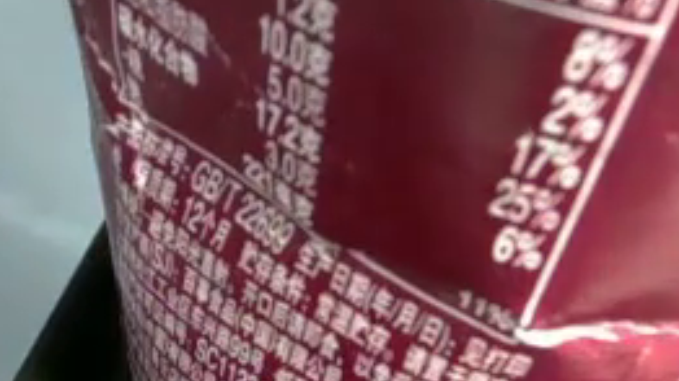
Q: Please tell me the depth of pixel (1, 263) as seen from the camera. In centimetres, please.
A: 21.7 centimetres, roughly.
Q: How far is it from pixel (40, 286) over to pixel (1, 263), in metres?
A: I get 0.013 metres.
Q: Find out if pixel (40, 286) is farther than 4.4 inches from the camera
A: Yes.
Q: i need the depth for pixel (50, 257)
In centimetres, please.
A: I'd estimate 22.3 centimetres.
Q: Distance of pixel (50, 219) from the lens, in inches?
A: It's about 9.2 inches away.
